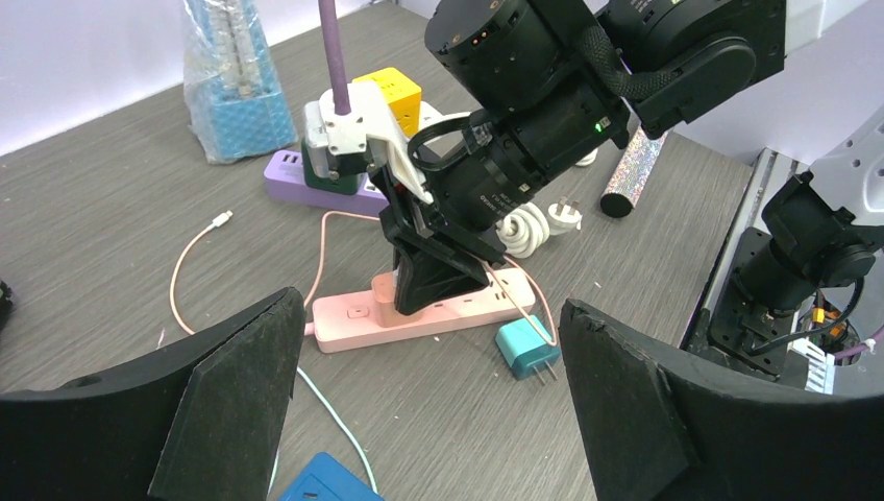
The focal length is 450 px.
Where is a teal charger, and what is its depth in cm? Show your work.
Pixel: (528, 349)
Edges: (507, 362), (545, 342)
Size in the image = √((545 − 507)² + (362 − 342)²) = 43 px
Real size ≈ 3.7 cm
Distance = focal length × real size / size in the image = 450 × 3.7 / 43 = 38.7 cm
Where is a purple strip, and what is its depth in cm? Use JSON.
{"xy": [287, 179], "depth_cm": 48.4}
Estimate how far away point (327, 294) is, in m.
0.435
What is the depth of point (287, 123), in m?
0.545
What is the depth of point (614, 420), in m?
0.104
